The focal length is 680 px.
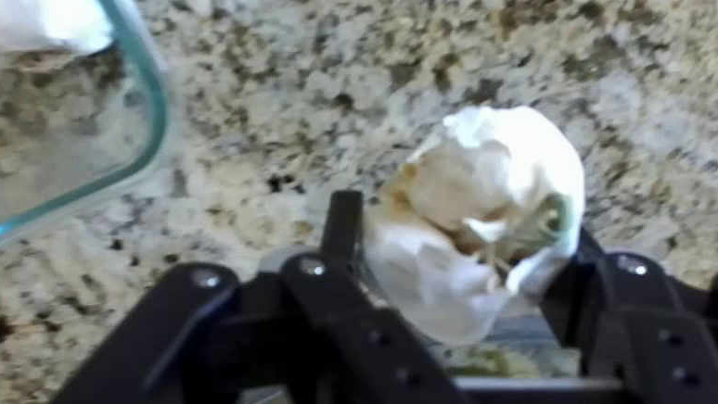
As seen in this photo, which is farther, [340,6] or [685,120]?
[685,120]

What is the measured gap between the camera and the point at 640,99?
28.0 centimetres

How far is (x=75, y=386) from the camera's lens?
0.302 feet

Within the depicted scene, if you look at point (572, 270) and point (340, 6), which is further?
point (340, 6)

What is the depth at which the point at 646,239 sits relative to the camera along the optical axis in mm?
307

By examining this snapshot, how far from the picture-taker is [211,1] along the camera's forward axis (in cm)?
25.4

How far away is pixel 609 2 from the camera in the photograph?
0.863ft

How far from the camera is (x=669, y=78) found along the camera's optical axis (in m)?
0.277

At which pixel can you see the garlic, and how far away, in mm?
(484,204), 143 mm

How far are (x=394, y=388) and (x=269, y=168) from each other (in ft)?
0.665

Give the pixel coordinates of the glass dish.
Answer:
[145,88]

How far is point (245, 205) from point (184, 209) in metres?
0.027

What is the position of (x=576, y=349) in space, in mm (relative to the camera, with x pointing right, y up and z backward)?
(45, -30, -145)

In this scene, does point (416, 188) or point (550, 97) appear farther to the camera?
point (550, 97)

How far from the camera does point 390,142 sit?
0.923ft

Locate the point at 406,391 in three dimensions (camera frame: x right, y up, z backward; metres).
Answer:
(0.006, -0.024, -0.088)

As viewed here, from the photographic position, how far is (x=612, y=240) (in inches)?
12.04

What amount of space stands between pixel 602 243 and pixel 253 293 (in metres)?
0.225

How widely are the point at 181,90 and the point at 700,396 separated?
0.730 feet
